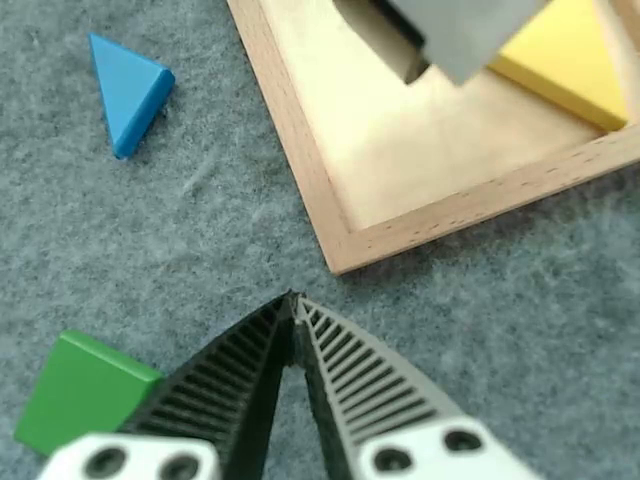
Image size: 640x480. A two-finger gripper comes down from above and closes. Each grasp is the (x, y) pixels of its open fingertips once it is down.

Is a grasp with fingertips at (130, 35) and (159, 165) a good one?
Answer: No

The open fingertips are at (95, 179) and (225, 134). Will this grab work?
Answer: No

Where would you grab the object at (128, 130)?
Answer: [[82, 113], [207, 67]]

